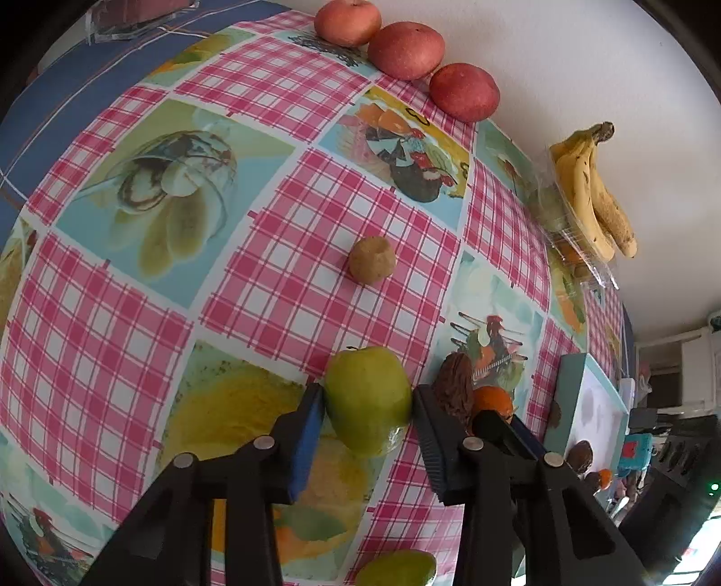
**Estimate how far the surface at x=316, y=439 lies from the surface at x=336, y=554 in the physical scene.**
9.3 cm

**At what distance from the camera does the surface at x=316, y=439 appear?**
9.6 cm

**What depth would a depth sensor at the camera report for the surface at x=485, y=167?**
23.6 cm

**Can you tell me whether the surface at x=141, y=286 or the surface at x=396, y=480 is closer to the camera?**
the surface at x=141, y=286

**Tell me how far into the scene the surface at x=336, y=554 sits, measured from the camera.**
11.6 cm

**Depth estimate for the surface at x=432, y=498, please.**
14.8 cm

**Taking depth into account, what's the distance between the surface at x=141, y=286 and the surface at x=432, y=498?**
20.6 cm

